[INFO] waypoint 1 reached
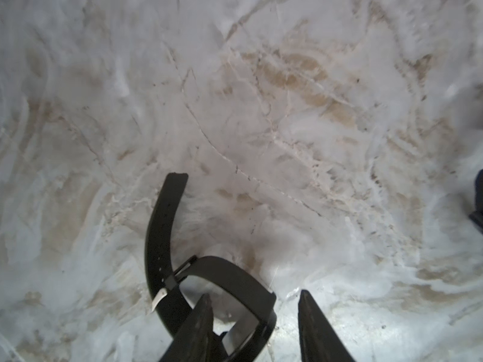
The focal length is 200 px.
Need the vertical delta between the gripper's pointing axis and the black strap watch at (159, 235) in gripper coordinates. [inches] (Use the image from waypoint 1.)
up by 0.5 in
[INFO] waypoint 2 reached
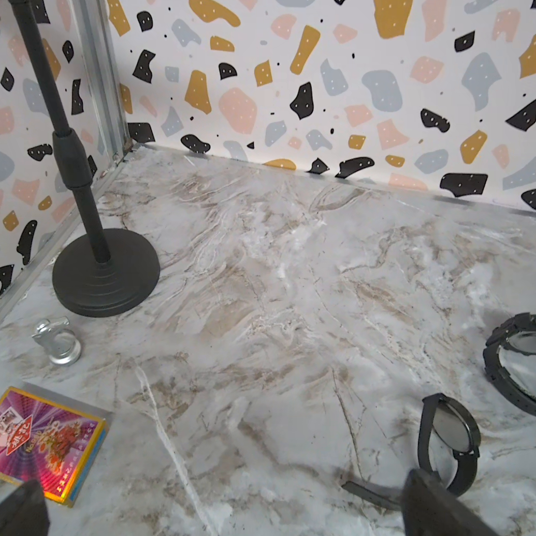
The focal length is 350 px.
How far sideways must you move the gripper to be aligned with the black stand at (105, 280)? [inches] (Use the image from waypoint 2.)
left by 4.5 in
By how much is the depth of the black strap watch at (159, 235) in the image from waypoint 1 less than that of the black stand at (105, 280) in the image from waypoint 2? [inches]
9.5 in
